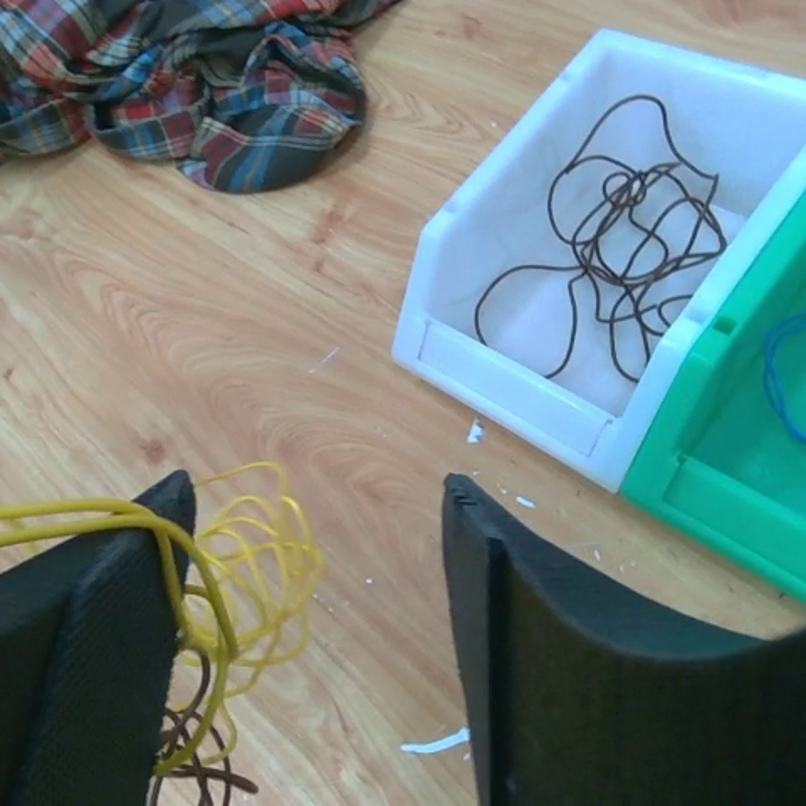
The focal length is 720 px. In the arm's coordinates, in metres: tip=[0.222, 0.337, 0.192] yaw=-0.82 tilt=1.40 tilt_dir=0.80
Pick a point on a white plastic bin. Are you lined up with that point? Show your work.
White plastic bin: pixel (758, 125)
Where the gripper would land, going straight down: (449, 660)
Gap right in the image ≈ 0.158 m
Gap up in the image ≈ 0.206 m
Image right, in the arm's axes = (cos(yaw), sin(yaw)) = (cos(-0.82), sin(-0.82)) = (0.682, -0.731)
Image up, in the arm's axes = (-sin(yaw), cos(yaw)) = (0.731, 0.682)
Move = gap right × image right + gap up × image up = 0.158 × (0.682, -0.731) + 0.206 × (0.731, 0.682) = (0.258, 0.025) m
Target = tip + move = (0.222, 0.337) + (0.258, 0.025) = (0.480, 0.362) m
Length of the move = √(0.258² + 0.025²) = 0.259 m
Lined up (within 0.02 m)? 0.259 ≥ 0.02, so no
